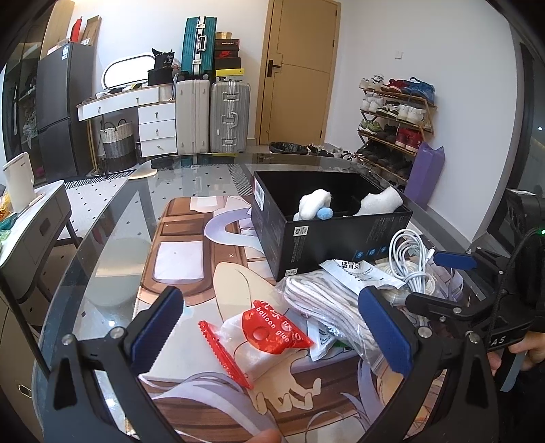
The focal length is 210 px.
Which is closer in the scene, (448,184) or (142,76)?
(448,184)

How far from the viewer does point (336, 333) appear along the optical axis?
0.460ft

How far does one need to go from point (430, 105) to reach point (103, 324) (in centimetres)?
188.8

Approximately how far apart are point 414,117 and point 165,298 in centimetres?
165.6

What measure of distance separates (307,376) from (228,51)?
215.3cm

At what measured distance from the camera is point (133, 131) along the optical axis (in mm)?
1550

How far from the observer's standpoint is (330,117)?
2.362 meters

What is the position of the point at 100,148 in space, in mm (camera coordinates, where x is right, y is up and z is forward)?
(-1703, 780, 1460)

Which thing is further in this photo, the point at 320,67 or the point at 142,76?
the point at 320,67

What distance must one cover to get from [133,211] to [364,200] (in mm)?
349

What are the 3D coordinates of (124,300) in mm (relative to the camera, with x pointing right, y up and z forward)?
(-147, -73, 163)

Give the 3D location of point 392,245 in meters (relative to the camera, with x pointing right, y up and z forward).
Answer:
(0.138, -0.021, 0.209)

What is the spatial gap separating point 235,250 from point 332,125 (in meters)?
2.622

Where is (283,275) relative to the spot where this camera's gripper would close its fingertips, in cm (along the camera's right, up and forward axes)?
(1.2, -1.4, 7.7)

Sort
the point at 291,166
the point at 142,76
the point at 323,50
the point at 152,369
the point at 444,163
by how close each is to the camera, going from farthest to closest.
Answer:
the point at 323,50
the point at 142,76
the point at 444,163
the point at 291,166
the point at 152,369

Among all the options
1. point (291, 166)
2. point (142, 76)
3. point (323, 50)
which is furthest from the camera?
point (323, 50)

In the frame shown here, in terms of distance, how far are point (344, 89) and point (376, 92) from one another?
798 millimetres

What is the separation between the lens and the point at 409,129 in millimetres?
1189

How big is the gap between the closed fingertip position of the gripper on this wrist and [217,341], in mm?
62

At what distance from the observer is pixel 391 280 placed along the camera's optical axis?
0.617 feet

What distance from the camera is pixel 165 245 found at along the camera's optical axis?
0.235m

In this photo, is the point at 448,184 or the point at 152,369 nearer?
the point at 152,369

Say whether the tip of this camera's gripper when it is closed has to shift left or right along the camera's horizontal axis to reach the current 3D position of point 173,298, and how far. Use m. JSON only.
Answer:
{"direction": "left", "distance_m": 0.049}

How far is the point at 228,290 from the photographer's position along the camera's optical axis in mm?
196

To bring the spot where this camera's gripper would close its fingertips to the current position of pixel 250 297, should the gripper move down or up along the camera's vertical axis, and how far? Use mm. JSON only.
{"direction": "down", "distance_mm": 33}

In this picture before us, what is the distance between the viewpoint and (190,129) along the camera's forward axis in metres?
1.584

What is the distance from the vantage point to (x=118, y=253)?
0.214 meters
